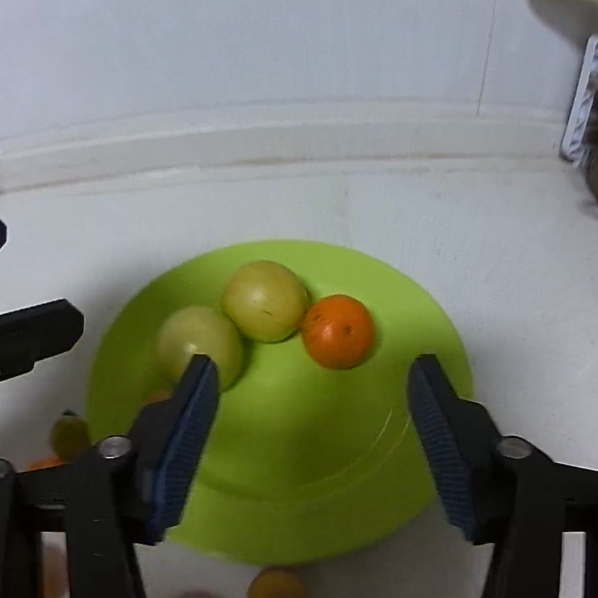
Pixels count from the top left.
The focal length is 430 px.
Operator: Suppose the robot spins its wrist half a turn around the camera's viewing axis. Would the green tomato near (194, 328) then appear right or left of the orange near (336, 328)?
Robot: right
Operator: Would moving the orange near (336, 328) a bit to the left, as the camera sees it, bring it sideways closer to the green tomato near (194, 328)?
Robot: yes
